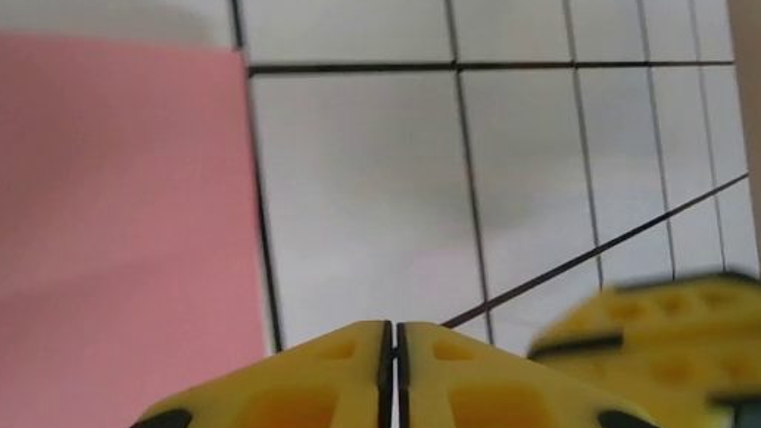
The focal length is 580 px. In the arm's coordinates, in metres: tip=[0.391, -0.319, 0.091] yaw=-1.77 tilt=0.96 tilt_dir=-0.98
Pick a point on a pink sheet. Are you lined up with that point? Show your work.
Pink sheet: at (90, 268)
Spot straight below the gripper: (170, 302)
Error right in the image: about -0.020 m
Error up in the image: about 0.009 m
Image right, in the arm's axes = (cos(yaw), sin(yaw)) = (cos(-1.77), sin(-1.77)) = (-0.198, -0.980)
Image up, in the arm's axes = (-sin(yaw), cos(yaw)) = (0.980, -0.198)
Move = error right * image right + error up * image up = -0.020 * (-0.198, -0.980) + 0.009 * (0.980, -0.198) = (0.013, 0.018) m
Goal = tip + move = (0.391, -0.319) + (0.013, 0.018) = (0.404, -0.301) m
Distance to move = sqrt(0.013^2 + 0.018^2) = 0.022 m
Lined up (within 0.02 m)? 0.022 >= 0.02, so no
